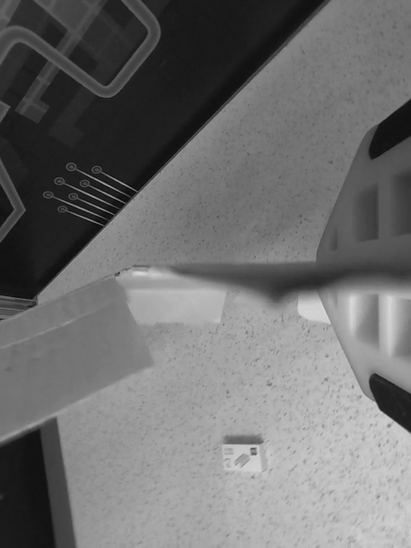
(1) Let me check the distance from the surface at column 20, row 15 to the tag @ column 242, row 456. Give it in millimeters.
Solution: 590mm
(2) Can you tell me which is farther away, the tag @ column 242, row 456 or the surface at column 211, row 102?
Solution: the surface at column 211, row 102
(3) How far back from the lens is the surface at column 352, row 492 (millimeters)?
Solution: 348mm
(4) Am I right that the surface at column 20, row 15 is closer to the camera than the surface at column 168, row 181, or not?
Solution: yep
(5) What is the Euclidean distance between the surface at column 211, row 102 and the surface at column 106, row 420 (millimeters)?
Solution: 580mm
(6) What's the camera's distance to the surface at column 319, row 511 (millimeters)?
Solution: 362mm
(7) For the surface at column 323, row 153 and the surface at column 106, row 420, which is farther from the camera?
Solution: the surface at column 106, row 420
